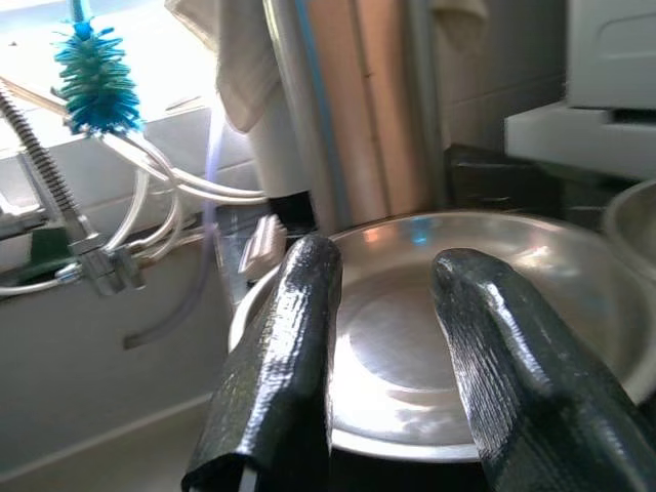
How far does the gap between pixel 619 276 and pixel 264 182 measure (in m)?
0.311

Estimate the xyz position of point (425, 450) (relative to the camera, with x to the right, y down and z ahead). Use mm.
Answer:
(30, 64, 122)

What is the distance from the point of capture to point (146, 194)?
45.5 centimetres

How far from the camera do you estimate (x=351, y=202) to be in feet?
1.016

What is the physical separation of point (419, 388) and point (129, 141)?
12.71 inches

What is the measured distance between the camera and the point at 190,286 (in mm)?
487

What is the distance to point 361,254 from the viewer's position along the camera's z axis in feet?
0.947

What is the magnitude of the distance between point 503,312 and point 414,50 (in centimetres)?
25.7

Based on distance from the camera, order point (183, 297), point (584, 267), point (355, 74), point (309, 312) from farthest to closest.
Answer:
point (183, 297) > point (355, 74) > point (584, 267) > point (309, 312)

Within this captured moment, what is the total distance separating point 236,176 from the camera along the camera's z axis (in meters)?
0.501

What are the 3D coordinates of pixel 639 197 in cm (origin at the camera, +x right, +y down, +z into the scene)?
(19.3, -2.7, 24.9)

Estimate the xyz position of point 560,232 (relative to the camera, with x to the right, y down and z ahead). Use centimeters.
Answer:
(13.1, -0.5, 22.6)

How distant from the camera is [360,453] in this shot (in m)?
0.131

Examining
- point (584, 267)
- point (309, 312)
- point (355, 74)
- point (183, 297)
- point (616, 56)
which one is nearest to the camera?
point (309, 312)

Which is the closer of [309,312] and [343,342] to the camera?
[309,312]

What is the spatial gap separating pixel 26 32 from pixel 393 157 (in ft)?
1.370

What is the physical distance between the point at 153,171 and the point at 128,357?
0.822ft

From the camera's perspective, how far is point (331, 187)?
310 mm

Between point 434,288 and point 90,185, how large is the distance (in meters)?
0.477

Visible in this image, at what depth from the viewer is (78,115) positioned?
31.8cm

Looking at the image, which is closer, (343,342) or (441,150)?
(343,342)

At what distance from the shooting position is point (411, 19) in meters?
0.269

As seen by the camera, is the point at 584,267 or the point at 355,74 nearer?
the point at 584,267
